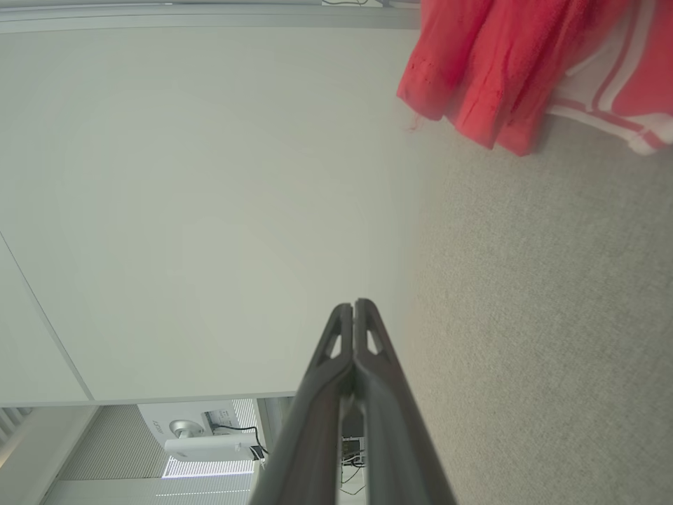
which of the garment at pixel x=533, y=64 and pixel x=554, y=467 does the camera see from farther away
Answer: Probably pixel x=554, y=467.
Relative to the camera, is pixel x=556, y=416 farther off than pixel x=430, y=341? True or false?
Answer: False.
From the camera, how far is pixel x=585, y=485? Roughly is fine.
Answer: It's about 0.16 m away.
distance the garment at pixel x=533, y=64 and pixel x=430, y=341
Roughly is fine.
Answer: I'd say 0.30 m.
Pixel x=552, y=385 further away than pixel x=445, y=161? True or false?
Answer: False.
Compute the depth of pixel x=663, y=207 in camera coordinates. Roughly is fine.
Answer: About 0.12 m.
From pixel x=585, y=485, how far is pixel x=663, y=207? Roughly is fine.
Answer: Somewhere around 0.14 m.
